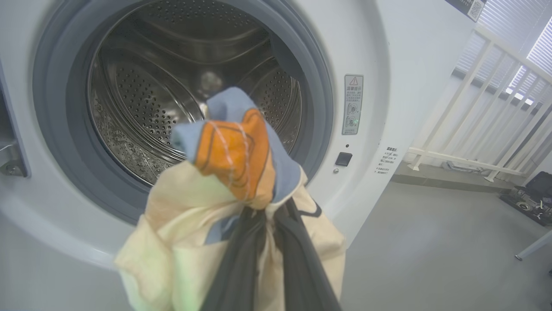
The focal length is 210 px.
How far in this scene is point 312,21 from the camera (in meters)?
0.23

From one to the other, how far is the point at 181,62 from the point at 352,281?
2.746ft

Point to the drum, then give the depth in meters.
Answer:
[142, 99], 0.552 meters

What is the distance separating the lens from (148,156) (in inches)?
22.24

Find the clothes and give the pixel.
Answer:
(233, 151)

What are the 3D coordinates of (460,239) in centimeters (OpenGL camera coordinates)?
(98.8, -39.6, -109.0)

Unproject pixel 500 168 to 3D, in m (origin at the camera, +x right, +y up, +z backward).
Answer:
(1.917, -0.020, -1.708)

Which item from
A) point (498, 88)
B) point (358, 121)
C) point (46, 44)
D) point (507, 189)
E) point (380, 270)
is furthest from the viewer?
point (507, 189)

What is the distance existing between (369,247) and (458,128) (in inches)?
48.75

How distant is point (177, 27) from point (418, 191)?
64.98 inches

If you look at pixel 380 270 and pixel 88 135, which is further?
pixel 380 270

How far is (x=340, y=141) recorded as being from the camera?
314 mm

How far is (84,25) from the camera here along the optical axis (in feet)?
0.58

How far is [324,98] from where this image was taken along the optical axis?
10.68 inches

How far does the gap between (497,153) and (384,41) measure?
86.50 inches

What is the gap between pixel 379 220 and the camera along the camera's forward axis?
1.05 meters

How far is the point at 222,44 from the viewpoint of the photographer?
51.1cm

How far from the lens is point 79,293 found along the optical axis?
334 millimetres
